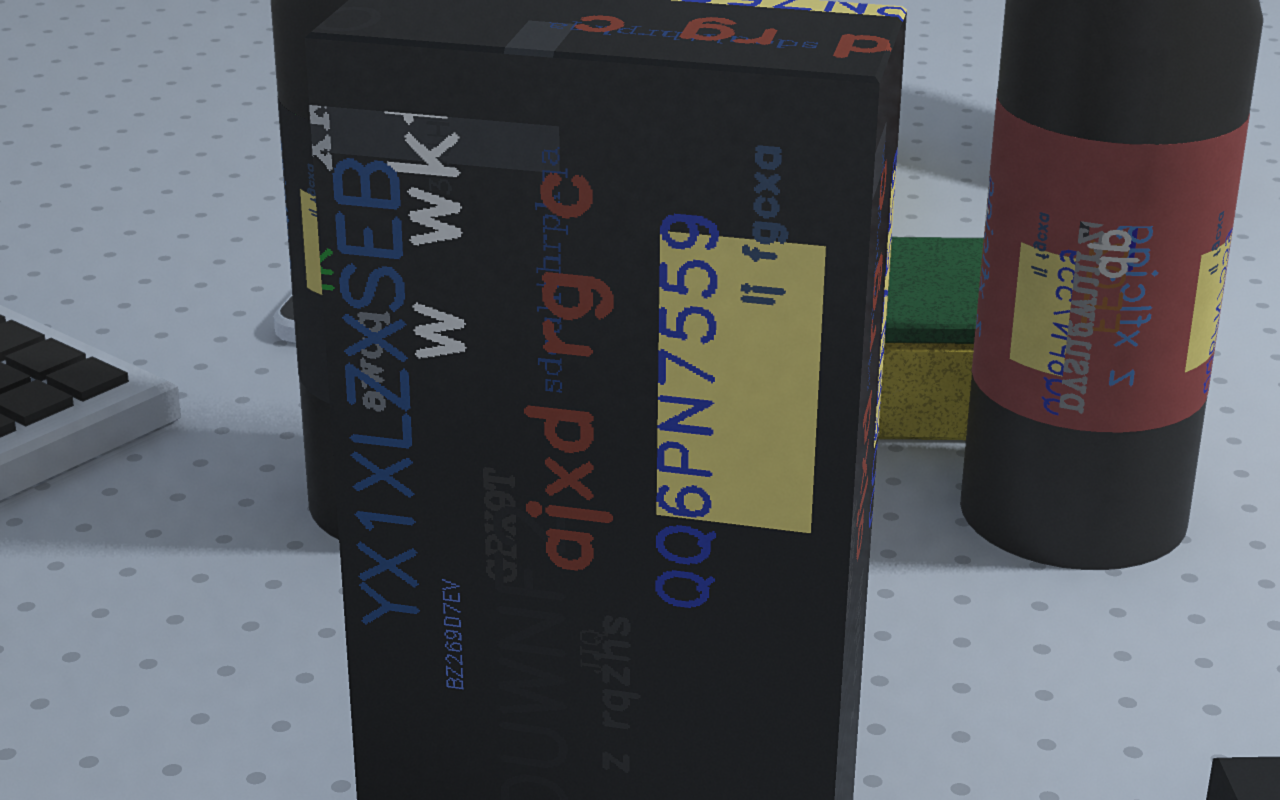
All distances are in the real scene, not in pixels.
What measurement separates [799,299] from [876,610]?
20.3 cm

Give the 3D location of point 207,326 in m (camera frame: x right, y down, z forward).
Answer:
(-0.135, -0.023, 0.660)

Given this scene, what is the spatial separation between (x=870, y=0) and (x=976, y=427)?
1.543 feet

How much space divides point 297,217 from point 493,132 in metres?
0.19

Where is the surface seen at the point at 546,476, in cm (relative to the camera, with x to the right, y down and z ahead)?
(-1.6, 1.3, 35.6)

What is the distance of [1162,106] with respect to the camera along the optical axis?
1.572ft

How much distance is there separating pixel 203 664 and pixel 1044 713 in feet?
0.64

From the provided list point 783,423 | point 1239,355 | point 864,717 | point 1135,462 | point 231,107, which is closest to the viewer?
point 783,423

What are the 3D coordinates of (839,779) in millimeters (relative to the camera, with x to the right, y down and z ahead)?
(36, 68, 380)

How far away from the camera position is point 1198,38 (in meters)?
0.47

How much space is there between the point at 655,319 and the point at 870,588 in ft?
0.68

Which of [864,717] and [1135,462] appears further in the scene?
[1135,462]

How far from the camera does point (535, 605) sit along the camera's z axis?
1.209 feet

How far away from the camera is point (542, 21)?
335mm

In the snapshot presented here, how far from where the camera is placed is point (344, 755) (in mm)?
466

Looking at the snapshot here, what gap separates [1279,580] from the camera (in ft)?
1.75

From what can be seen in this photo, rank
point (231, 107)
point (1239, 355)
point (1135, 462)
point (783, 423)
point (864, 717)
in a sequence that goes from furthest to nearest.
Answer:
point (231, 107)
point (1239, 355)
point (1135, 462)
point (864, 717)
point (783, 423)

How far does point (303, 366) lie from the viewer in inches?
21.01

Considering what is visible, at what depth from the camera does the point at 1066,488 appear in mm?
527

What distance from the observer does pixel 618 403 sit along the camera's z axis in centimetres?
34.7

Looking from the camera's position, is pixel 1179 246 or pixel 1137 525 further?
pixel 1137 525

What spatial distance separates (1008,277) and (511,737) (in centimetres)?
19.7

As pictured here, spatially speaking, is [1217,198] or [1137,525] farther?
[1137,525]
